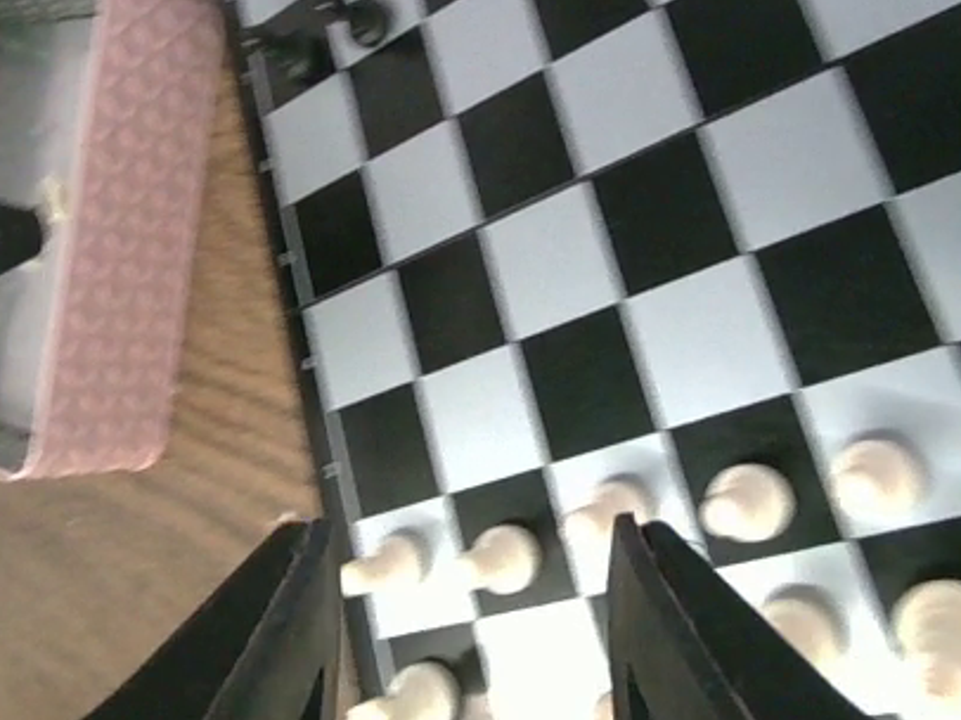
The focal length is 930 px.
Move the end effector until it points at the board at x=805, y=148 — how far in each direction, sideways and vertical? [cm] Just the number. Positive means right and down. [+7, +0]
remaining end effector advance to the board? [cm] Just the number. 12
